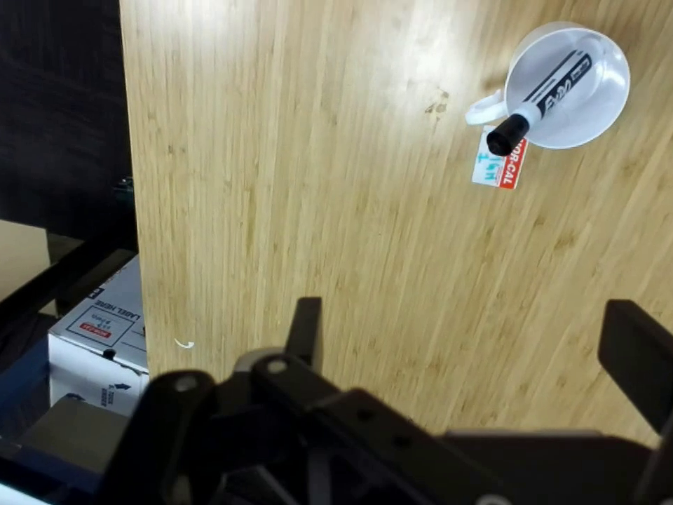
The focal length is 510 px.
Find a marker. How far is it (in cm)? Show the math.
Position in the image: (543, 102)
Edge pixels: (491, 152), (597, 43)
Size in the image = √((597 − 491)² + (152 − 43)²) = 152 px
Actual size ≈ 9.4 cm
Distance from the camera = focal length × actual size ÷ size in the image = 510 × 9.4 ÷ 152 = 31.5 cm
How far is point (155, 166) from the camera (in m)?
0.514
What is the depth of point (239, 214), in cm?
51.9
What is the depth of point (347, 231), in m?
0.499
